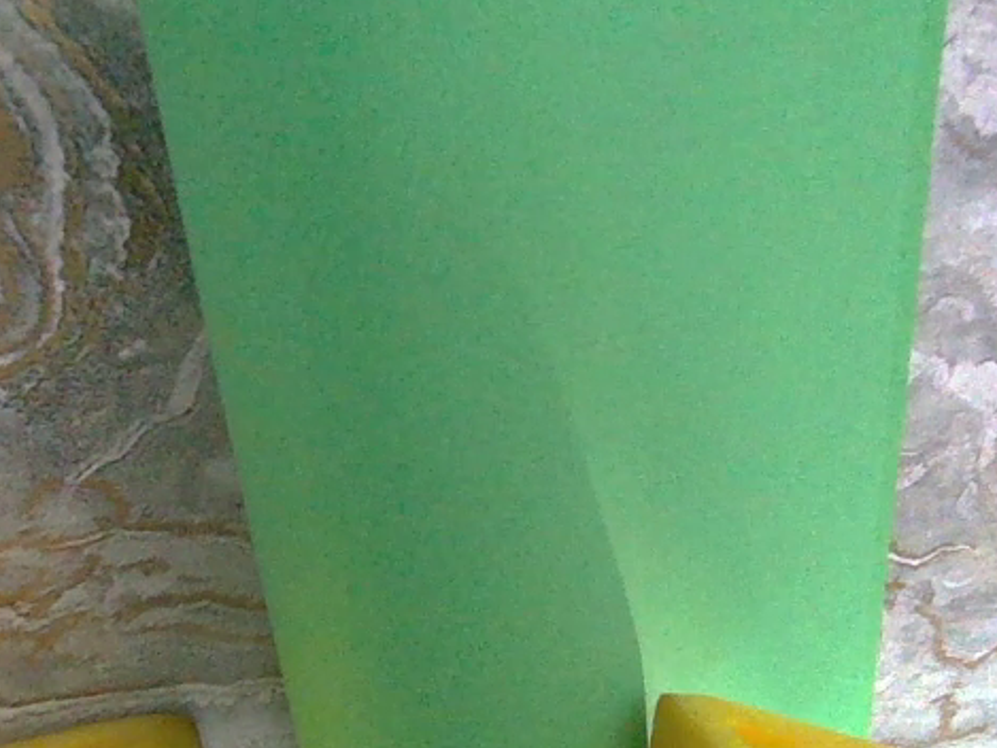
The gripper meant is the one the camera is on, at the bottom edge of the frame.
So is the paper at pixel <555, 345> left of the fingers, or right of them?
The answer is right.
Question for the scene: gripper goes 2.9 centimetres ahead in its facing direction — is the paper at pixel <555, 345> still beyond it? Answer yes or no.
no
